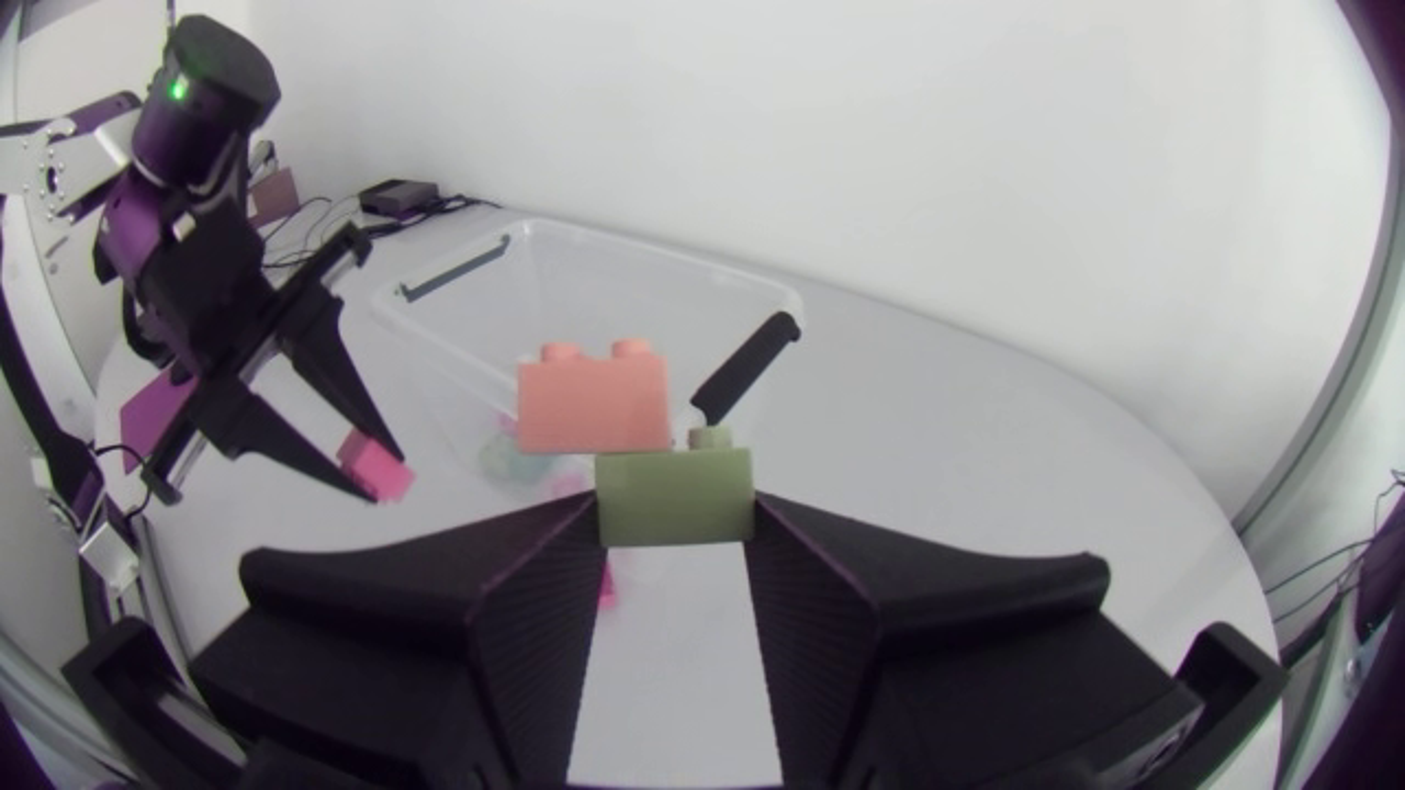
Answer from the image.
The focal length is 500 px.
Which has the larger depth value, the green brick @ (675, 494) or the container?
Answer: the container
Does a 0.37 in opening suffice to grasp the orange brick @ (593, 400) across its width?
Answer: no
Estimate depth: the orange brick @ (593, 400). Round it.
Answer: 4 in
